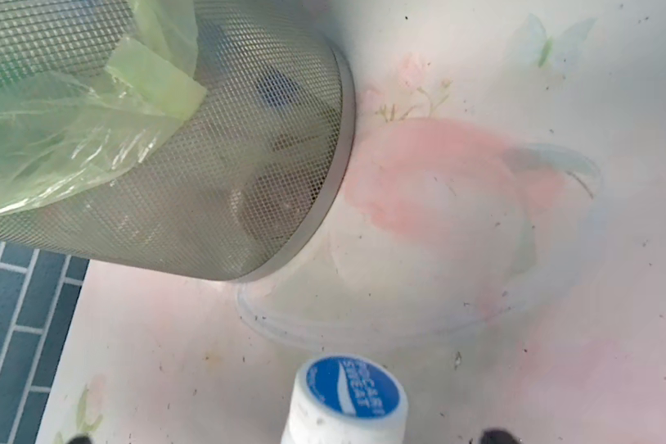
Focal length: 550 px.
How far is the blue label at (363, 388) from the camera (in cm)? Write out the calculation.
True size ≈ 2.5 cm
Endpoints: (307, 381), (399, 393)
Size in pixels = √((399 - 307)² + (393 - 381)²) = 93 px
Distance = focal length · true size / size in pixels = 550 · 2.5 / 93 = 14.8 cm
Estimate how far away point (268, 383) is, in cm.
39.0
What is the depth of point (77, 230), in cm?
33.0
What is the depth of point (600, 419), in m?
0.241
